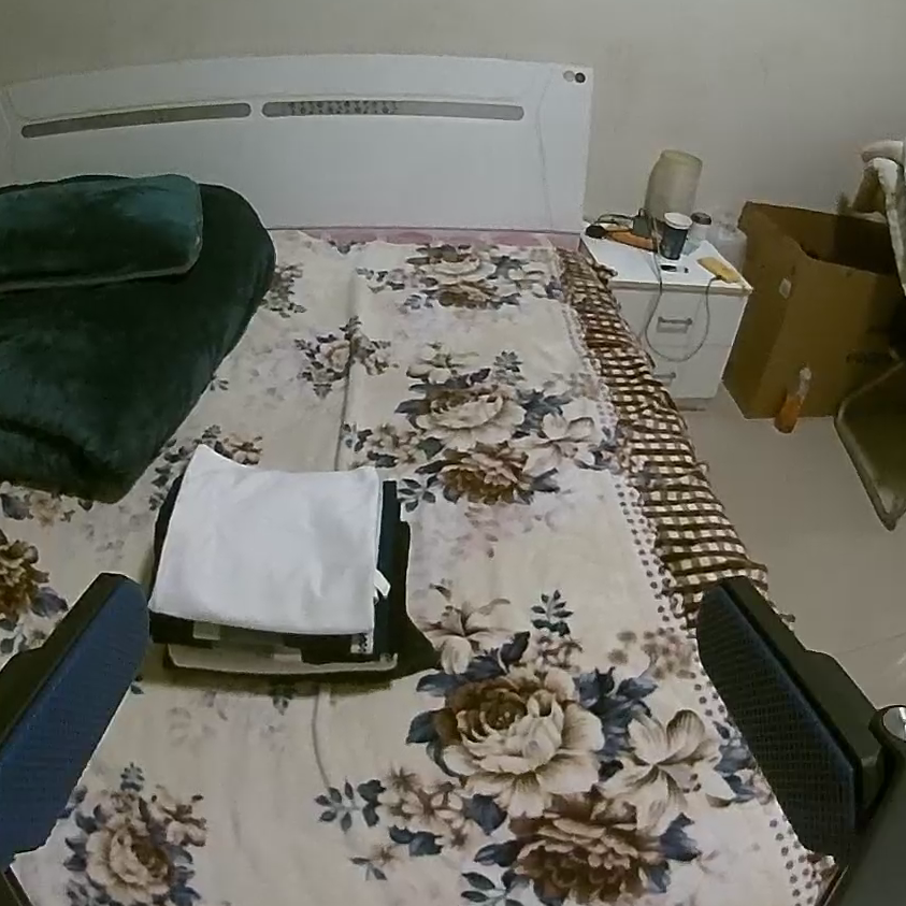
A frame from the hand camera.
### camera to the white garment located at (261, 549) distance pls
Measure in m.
The white garment located at (261, 549) sits about 0.660 m away.

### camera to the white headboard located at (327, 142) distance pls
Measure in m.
The white headboard located at (327, 142) sits about 1.617 m away.

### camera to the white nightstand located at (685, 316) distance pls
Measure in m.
The white nightstand located at (685, 316) sits about 1.655 m away.

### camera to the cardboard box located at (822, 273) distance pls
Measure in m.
The cardboard box located at (822, 273) sits about 1.543 m away.

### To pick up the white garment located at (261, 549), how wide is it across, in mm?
It measures about 219 mm.

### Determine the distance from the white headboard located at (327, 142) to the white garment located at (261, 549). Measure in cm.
124.9 cm

